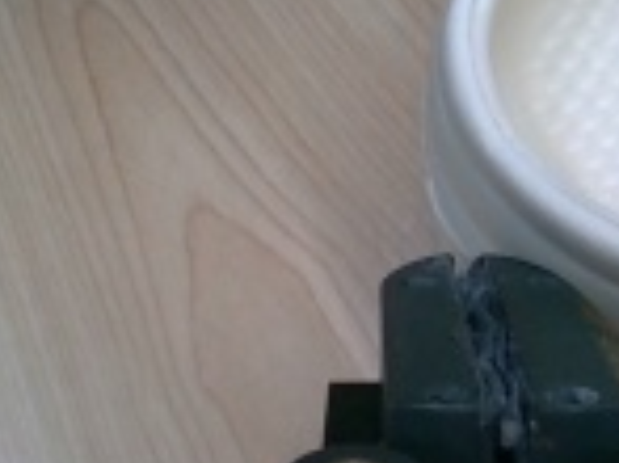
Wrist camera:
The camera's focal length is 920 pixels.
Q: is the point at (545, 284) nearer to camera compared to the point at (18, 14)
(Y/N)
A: Y
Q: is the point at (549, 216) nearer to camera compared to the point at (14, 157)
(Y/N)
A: Y
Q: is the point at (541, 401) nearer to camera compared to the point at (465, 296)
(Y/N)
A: Y
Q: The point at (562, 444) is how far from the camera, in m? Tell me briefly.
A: Somewhere near 0.074 metres.
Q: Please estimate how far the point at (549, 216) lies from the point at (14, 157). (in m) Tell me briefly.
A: Looks like 0.115 metres.
